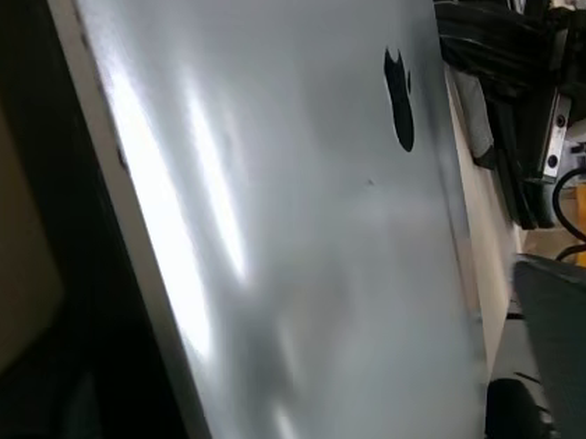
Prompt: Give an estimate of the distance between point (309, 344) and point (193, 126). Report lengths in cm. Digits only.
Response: 4.5

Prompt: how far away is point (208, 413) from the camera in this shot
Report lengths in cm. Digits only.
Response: 7.4

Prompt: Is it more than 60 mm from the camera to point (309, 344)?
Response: Yes

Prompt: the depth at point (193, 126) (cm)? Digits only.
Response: 7.7

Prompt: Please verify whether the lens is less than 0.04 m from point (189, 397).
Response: No

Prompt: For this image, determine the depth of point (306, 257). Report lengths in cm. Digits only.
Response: 10.1

